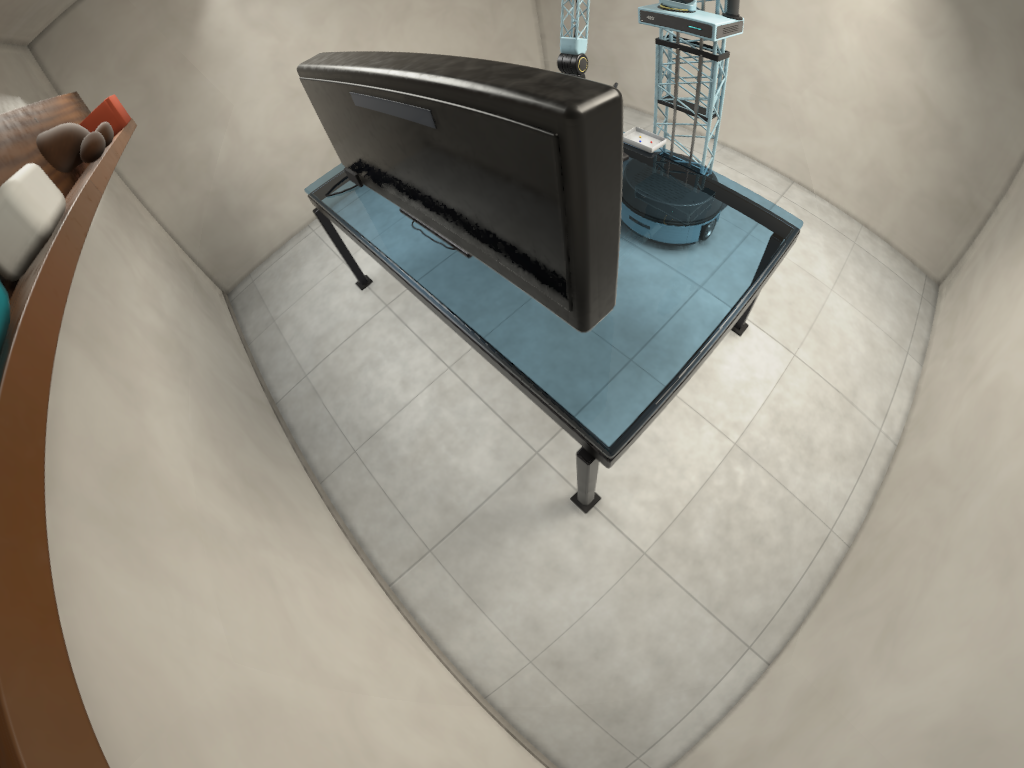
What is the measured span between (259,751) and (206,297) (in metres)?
2.538

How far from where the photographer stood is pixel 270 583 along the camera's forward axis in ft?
2.771

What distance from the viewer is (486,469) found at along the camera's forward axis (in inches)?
66.29

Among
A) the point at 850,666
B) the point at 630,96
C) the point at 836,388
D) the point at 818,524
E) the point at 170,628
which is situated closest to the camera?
the point at 170,628

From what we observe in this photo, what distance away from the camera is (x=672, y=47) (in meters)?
1.329

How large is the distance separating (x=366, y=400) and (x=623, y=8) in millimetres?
3320

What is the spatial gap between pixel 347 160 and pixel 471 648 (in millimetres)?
2009

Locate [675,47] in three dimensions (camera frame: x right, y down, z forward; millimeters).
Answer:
(739, -1521, 1318)

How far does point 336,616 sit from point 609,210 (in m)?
1.259

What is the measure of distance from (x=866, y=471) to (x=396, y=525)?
2.127 metres

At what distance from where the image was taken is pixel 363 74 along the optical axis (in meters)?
0.823

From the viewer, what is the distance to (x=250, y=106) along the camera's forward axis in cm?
185.5

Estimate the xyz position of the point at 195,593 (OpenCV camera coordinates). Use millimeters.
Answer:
(-628, 415, 571)

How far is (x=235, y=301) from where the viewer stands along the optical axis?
2.537 metres

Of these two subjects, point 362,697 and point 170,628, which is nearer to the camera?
point 170,628

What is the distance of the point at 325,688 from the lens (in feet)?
2.227

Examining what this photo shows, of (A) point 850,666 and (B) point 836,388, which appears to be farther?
(B) point 836,388

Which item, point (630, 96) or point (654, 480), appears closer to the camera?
point (654, 480)

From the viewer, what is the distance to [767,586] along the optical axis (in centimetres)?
125.8

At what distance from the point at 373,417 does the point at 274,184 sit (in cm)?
195.3

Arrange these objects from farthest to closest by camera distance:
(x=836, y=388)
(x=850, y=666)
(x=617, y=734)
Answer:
1. (x=836, y=388)
2. (x=617, y=734)
3. (x=850, y=666)

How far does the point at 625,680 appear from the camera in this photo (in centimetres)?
120.5

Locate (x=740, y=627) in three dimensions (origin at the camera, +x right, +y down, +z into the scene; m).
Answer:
(0.871, 0.929, 1.210)
